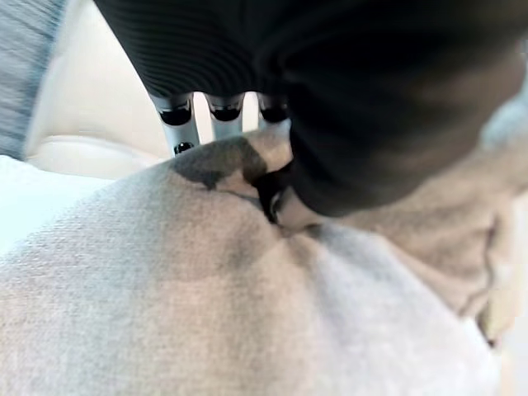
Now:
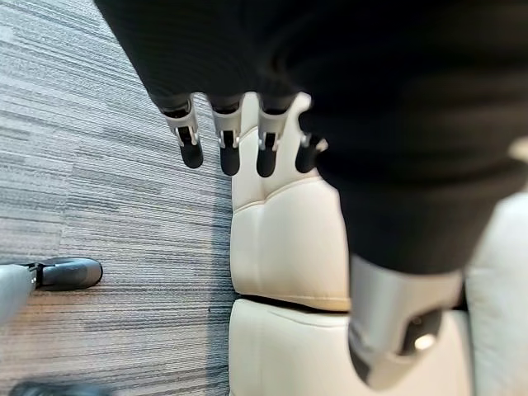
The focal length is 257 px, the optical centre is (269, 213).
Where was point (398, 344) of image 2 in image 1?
moved
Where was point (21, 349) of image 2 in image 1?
out of view
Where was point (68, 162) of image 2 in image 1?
out of view
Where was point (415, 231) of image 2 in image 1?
on the gripper
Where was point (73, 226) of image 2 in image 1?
out of view
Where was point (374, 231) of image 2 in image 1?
on the gripper
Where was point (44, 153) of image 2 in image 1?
out of view
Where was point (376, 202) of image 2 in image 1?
on the gripper
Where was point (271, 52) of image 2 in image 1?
on the gripper
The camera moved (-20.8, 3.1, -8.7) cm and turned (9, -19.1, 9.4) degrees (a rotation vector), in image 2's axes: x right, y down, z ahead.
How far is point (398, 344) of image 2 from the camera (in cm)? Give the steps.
Match in image 1: it moved, so can't triangulate
Depth by eye ~ 8.2 cm
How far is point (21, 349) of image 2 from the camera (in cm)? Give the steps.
Match in image 1: out of view, so can't triangulate
Depth by eye ~ 46.7 cm
